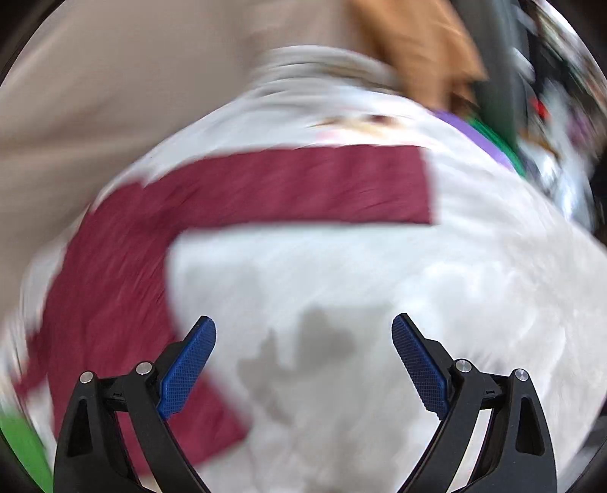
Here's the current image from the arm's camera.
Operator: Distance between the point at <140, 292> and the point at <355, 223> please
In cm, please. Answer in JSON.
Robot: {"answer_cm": 29.2}
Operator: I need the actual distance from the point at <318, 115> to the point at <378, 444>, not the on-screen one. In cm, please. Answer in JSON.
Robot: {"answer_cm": 46.1}
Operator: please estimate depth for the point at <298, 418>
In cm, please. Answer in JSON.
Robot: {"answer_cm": 16.3}
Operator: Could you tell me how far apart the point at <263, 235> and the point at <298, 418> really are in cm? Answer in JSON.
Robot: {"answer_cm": 20.1}
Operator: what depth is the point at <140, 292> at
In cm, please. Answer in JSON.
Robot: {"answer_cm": 26.2}
